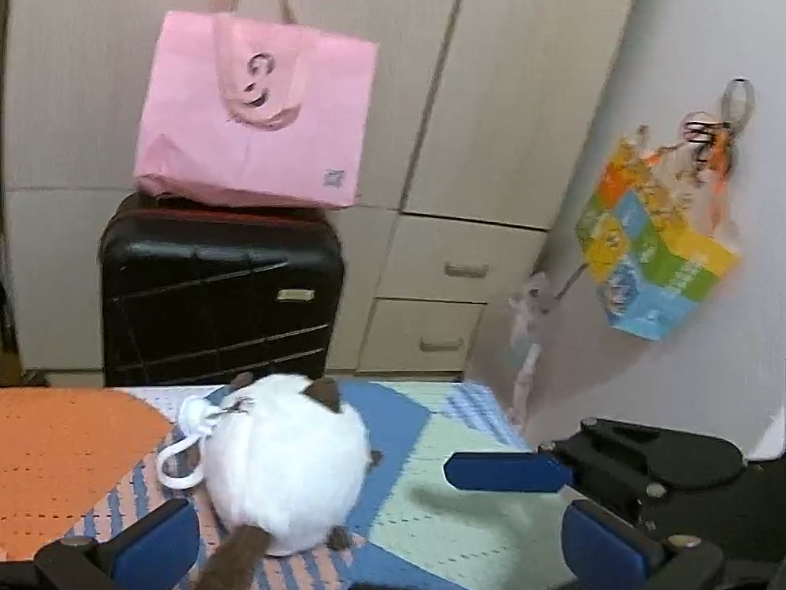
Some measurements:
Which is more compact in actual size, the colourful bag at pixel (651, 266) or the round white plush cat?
round white plush cat
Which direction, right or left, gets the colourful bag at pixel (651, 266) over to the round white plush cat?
left
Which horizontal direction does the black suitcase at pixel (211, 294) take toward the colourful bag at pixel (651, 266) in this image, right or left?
right
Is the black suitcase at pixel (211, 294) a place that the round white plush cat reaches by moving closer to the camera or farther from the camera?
farther
